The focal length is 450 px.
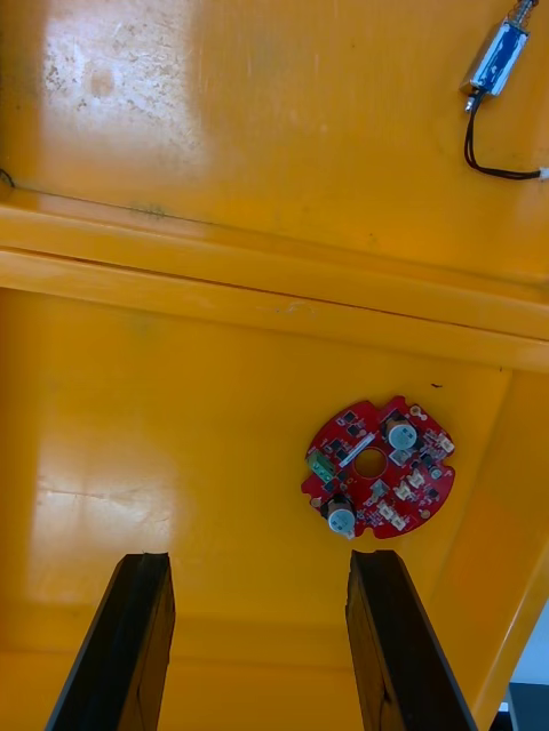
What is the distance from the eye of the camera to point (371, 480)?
0.913ft

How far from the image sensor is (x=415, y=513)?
0.281 m

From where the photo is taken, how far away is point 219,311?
0.602 ft

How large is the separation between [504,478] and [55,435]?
0.896 ft

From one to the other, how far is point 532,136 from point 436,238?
0.226ft

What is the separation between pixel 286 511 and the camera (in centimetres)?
29.2

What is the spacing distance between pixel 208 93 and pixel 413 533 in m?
0.294

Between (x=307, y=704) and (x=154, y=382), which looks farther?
(x=307, y=704)

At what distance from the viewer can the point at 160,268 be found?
0.177m

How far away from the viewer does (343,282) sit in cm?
18.3

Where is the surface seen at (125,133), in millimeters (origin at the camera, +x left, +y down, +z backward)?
(68, -109, -220)

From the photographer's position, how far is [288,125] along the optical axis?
0.223 meters

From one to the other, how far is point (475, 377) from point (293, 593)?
193mm

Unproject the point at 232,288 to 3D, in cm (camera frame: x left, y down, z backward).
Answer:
(1.2, -2.6, -18.1)

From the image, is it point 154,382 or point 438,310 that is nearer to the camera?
point 438,310

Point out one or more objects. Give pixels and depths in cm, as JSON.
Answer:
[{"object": "yellow bin", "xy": [170, 434], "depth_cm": 27.0}]

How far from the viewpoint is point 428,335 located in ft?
0.632
